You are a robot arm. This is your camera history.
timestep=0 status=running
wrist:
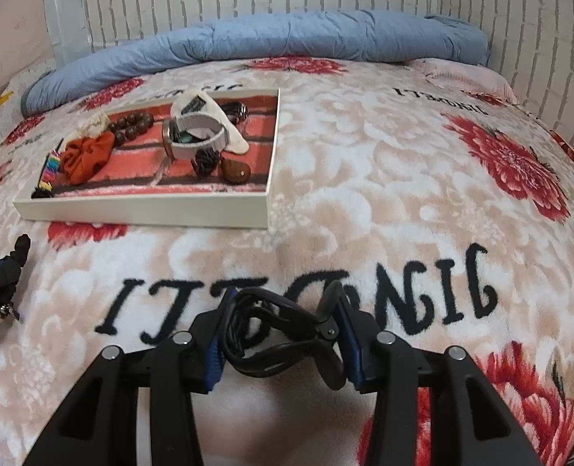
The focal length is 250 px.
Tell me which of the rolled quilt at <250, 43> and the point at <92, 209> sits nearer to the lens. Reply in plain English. The rolled quilt at <250, 43> and the point at <92, 209> differ in depth, and the closer of them is the point at <92, 209>.
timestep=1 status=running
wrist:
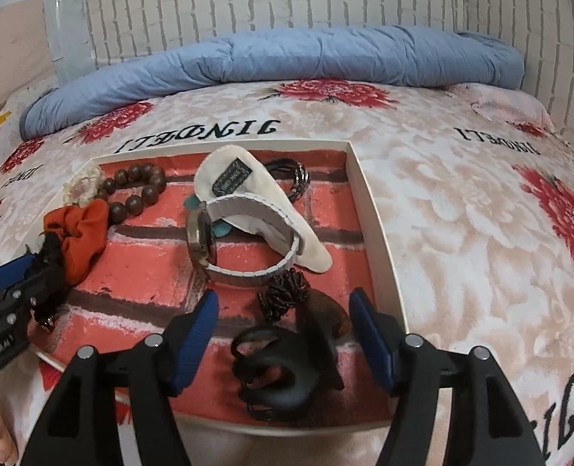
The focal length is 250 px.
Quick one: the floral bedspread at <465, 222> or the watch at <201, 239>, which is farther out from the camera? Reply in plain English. Out of the watch at <201, 239> and the floral bedspread at <465, 222>, the one further from the camera is the floral bedspread.
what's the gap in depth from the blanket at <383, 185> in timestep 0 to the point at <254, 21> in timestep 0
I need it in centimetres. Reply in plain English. Along the optical axis, the point at <254, 21> in timestep 0 is offset behind the blanket at <383, 185> in timestep 0 by 40.2 centimeters.
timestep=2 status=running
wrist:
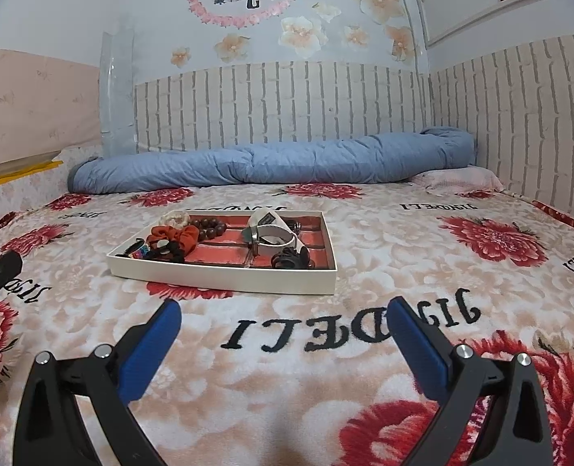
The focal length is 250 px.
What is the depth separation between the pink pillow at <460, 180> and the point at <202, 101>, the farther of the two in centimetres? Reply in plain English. The point at <202, 101> is farther from the camera than the pink pillow at <460, 180> by 42.4 centimeters.
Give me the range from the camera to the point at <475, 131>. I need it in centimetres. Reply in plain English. The point at <475, 131> has a depth from the camera of 86.9 centimeters.
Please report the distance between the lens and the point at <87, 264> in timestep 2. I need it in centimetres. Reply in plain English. The camera is separated from the point at <87, 264> in timestep 2 by 33.8 centimeters.
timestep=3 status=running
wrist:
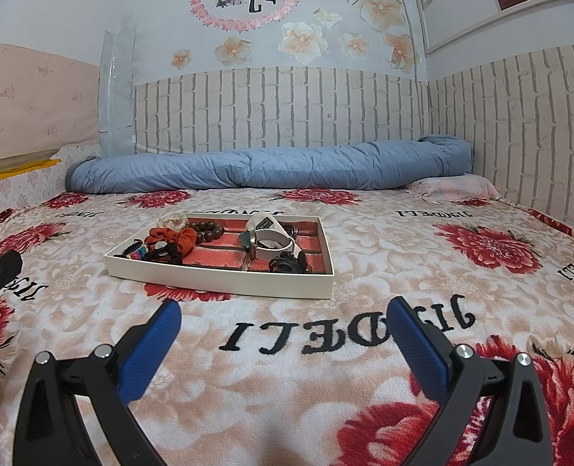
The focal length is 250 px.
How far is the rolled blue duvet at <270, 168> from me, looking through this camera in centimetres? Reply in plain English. Seen from the camera, the rolled blue duvet at <270, 168> lies at a depth of 94.5 centimeters.
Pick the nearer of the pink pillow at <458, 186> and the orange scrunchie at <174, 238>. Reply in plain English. Measured from the camera, the closer of the pink pillow at <458, 186> and the orange scrunchie at <174, 238> is the orange scrunchie.
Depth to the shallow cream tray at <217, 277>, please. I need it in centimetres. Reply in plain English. From the lens, the shallow cream tray at <217, 277> is about 29.3 centimeters away.
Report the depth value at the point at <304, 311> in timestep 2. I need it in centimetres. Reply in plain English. The camera is separated from the point at <304, 311> in timestep 2 by 26.5 centimeters.
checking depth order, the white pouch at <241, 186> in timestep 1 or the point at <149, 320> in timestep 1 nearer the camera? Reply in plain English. Depth-wise, of the white pouch at <241, 186> in timestep 1 and the point at <149, 320> in timestep 1, the nearer is the point at <149, 320> in timestep 1.
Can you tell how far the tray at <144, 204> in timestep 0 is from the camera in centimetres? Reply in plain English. The tray at <144, 204> in timestep 0 appears at a camera distance of 16.6 centimeters.
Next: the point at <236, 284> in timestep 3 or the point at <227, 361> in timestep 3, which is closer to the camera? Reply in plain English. Checking the point at <236, 284> in timestep 3 against the point at <227, 361> in timestep 3, the one with less depth is the point at <227, 361> in timestep 3.
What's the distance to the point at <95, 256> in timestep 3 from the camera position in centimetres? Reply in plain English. The camera is separated from the point at <95, 256> in timestep 3 by 36.2 centimeters.
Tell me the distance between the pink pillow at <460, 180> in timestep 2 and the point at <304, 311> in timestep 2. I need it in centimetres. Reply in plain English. A string stretched from the pink pillow at <460, 180> in timestep 2 to the point at <304, 311> in timestep 2 would measure 89.5 centimeters.
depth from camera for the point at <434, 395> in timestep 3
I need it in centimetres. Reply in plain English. From where the picture was taken, the point at <434, 395> in timestep 3 is about 5.6 centimeters away.
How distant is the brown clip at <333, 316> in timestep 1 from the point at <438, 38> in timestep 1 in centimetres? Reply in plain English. The vector from the point at <438, 38> in timestep 1 to the brown clip at <333, 316> in timestep 1 has a length of 83.9 centimeters.
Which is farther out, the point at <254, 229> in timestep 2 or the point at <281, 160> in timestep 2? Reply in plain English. Looking at the point at <254, 229> in timestep 2 and the point at <281, 160> in timestep 2, the one further back is the point at <281, 160> in timestep 2.
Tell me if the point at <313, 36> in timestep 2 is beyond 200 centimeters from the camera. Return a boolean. false
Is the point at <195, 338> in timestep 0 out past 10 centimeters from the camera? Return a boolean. false
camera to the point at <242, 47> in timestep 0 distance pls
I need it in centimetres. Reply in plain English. As far as I can tell, the point at <242, 47> in timestep 0 is 60.4 centimeters from the camera.
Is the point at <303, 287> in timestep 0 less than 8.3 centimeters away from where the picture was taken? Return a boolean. false
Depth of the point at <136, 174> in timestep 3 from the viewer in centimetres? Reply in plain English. The distance between the camera and the point at <136, 174> in timestep 3 comes out to 92.4 centimeters.
